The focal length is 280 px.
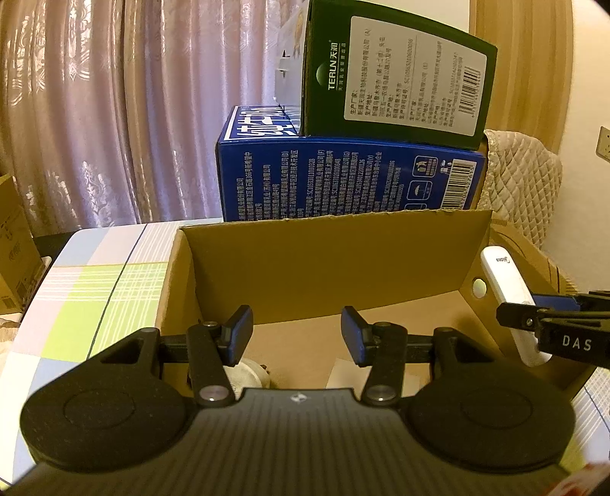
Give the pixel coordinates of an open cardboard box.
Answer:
[305, 263]

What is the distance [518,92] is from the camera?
44.1 cm

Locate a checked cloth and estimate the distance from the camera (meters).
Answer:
(88,289), 0.313 meters

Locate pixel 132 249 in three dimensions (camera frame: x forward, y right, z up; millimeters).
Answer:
(395, -260, -12)

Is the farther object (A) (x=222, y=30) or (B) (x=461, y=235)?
(A) (x=222, y=30)

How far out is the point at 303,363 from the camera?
263mm

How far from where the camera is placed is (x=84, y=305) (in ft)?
0.950

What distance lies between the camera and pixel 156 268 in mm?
365

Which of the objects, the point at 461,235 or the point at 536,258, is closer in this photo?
the point at 536,258

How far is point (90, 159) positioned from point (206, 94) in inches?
24.89

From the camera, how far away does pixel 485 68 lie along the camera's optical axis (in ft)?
0.666

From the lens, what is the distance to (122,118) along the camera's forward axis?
0.973m

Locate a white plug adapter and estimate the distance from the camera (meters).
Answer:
(248, 375), 0.202 meters

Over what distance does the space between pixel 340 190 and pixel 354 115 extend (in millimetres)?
71

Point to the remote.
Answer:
(511, 297)

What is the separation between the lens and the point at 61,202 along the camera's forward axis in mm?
1088

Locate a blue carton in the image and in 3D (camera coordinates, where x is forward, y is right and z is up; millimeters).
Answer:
(343, 179), at (253, 41, 57)

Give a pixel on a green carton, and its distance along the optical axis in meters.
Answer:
(396, 76), 0.206 meters

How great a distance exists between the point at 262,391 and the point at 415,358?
6.0 centimetres

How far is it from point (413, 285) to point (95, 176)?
1398mm

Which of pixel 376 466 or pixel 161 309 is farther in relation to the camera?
pixel 161 309

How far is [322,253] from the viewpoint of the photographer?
254 mm

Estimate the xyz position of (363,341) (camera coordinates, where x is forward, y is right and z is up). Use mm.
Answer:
(100, 25, -37)
